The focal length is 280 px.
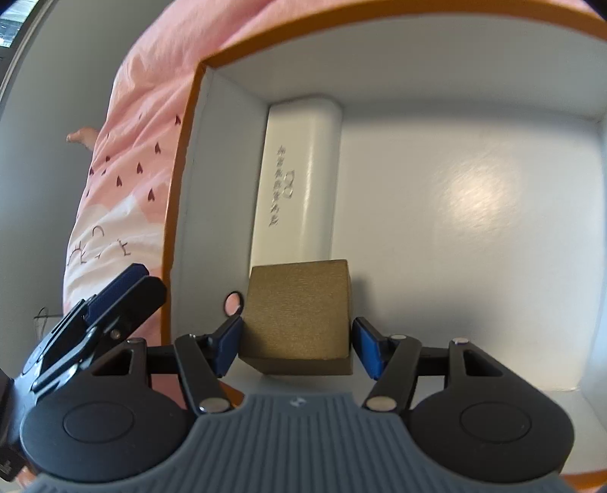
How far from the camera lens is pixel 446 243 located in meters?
0.180

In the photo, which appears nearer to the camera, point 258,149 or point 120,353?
point 120,353

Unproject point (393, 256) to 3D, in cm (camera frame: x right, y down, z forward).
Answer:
(7.2, 0.7, 20.0)

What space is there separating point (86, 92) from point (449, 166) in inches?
46.11

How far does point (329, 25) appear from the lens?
0.118 metres

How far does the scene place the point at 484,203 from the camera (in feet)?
0.537

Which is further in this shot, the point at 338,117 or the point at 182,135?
the point at 338,117

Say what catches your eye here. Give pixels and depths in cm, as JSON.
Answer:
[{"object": "box", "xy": [178, 212], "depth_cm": 16.9}, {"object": "gold-brown cube", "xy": [296, 310], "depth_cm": 12.8}, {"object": "long white case", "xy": [299, 182], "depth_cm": 21.4}]

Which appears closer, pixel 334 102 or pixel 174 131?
pixel 334 102

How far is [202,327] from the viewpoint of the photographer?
0.193 m

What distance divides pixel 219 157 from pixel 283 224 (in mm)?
72

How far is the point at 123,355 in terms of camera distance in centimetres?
7.1

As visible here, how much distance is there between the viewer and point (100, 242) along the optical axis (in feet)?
0.979

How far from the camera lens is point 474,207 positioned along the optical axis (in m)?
0.168

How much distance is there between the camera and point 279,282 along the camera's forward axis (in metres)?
0.139

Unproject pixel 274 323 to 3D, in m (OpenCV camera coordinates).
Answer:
(-0.011, 0.035, 0.127)

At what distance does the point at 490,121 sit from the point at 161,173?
0.327m

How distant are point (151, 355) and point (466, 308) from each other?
192mm
